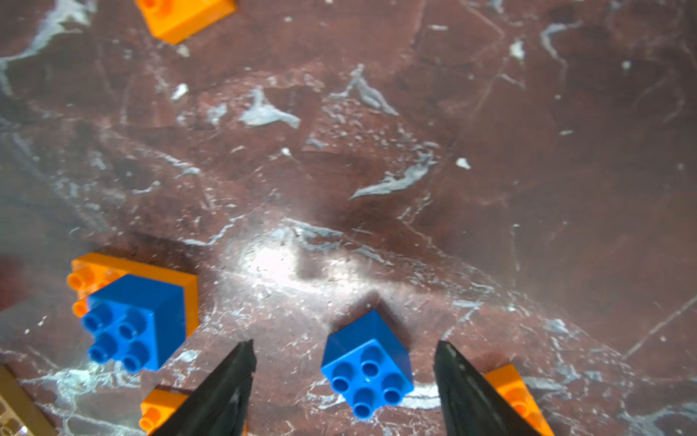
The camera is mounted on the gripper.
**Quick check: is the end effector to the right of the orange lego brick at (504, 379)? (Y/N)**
N

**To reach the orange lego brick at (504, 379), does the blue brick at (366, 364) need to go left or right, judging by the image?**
Right

